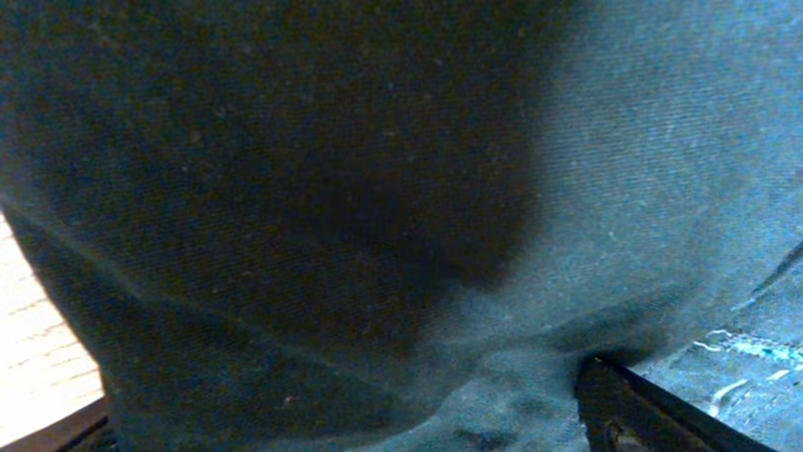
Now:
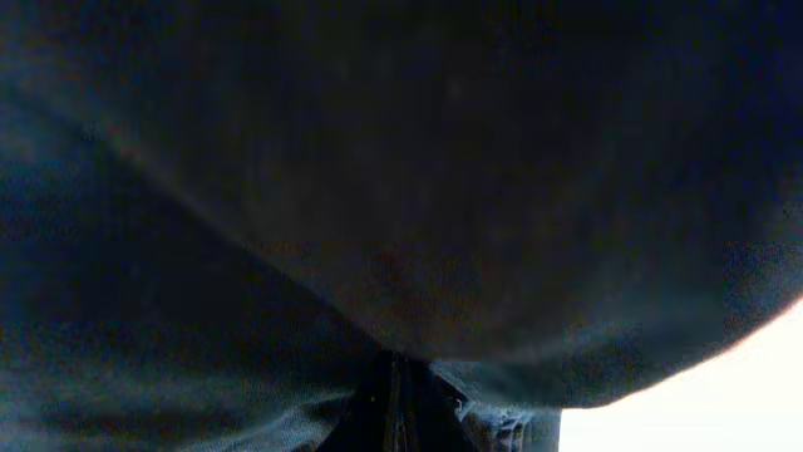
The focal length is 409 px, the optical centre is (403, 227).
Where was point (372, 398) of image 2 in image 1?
on the gripper
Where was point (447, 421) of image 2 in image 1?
on the gripper
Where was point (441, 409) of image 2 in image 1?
on the gripper
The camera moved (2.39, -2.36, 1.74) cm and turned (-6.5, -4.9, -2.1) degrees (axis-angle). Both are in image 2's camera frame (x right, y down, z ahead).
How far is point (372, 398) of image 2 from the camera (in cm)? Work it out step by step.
In image 1: it moves with the camera, so can't triangulate
Depth by eye ≈ 6.9 cm
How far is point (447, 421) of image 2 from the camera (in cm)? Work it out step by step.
In image 1: it moves with the camera, so can't triangulate
Depth by eye ≈ 6.2 cm
